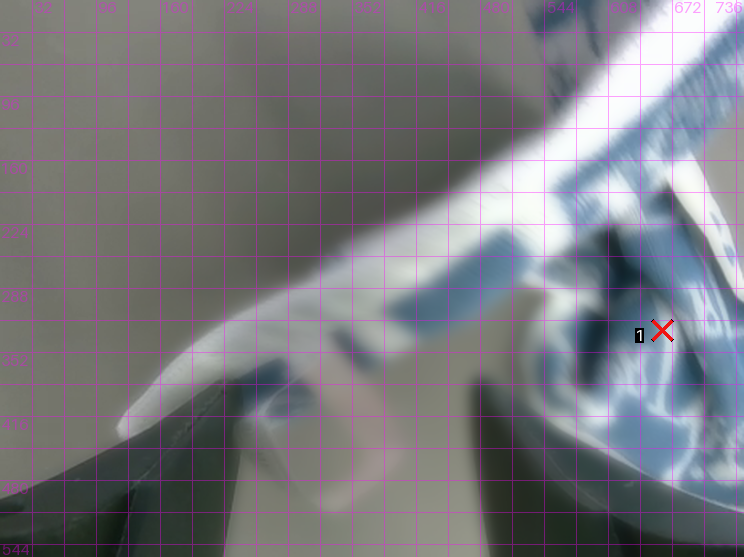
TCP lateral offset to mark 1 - right by 12.9 cm
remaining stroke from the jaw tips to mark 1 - 8.3 cm
